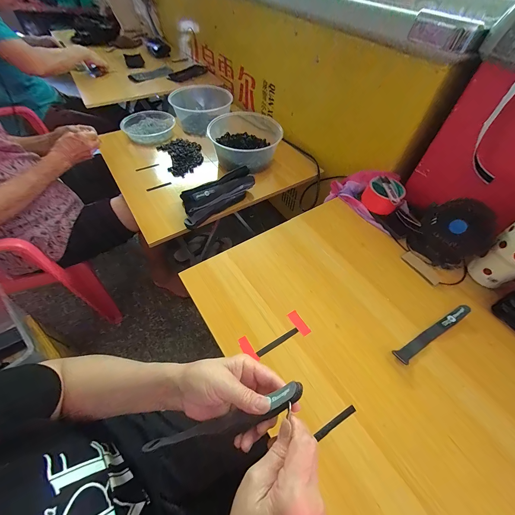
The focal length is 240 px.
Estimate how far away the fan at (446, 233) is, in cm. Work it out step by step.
Edge pixels: (407, 237), (496, 237)
Actual size ≈ 18.5 cm
Size in pixels = 496 − 407 = 89 px
Distance from the camera = focal length × actual size / size in pixels = 240 × 18.5 / 89 = 49.9 cm
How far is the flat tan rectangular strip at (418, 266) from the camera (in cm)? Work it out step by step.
Edge pixels: (405, 252), (440, 282)
Actual size ≈ 9.9 cm
Size in pixels = √((440 − 405)² + (282 − 252)²) = 46 px
Distance from the camera = focal length × actual size / size in pixels = 240 × 9.9 / 46 = 51.7 cm
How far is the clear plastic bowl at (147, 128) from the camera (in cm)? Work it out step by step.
Edge pixels: (119, 125), (175, 125)
Actual size ≈ 20.6 cm
Size in pixels = 175 − 119 = 56 px
Distance from the camera = focal length × actual size / size in pixels = 240 × 20.6 / 56 = 88.3 cm
